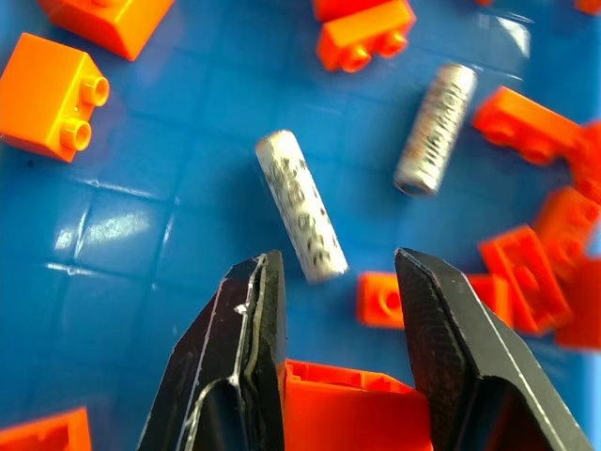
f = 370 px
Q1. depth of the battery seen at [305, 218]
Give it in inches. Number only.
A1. 4.4

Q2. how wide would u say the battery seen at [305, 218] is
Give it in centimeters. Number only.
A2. 1.3

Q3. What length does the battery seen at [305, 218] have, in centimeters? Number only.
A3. 4.7

